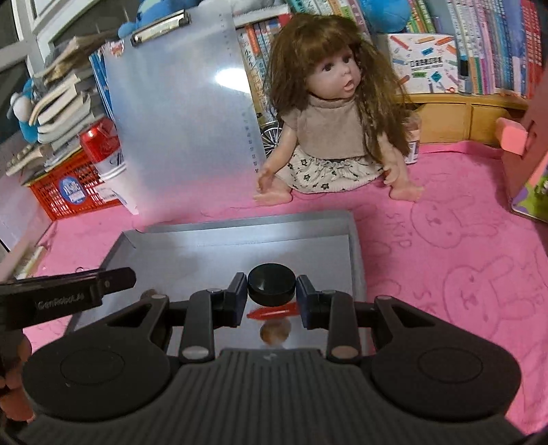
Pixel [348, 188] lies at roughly 315 millimetres from the camera.
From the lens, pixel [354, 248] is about 223 millimetres away.
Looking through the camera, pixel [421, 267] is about 211 millimetres away.
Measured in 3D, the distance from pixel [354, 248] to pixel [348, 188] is 116 millimetres.
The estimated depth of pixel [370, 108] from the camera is 269 millimetres.
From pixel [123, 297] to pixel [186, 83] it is 309 millimetres.
